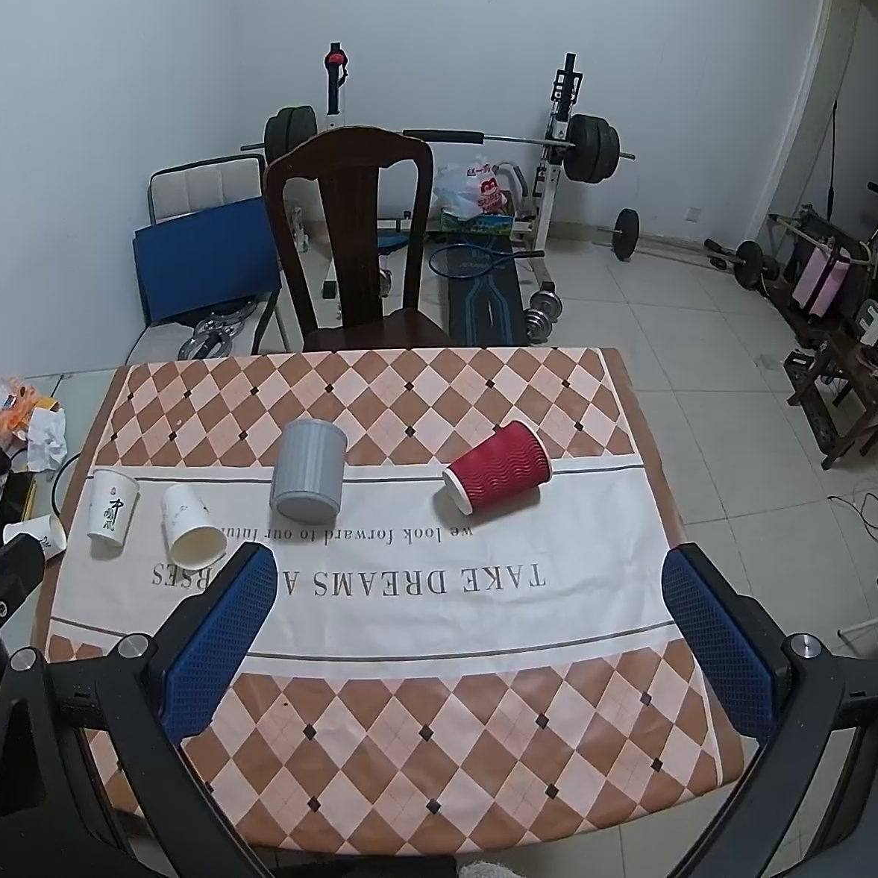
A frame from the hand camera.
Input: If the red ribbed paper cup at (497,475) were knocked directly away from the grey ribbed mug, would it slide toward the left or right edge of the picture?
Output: right
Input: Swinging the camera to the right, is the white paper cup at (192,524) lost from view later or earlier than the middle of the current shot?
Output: earlier
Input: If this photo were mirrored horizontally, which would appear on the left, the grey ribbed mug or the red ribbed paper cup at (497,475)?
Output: the red ribbed paper cup
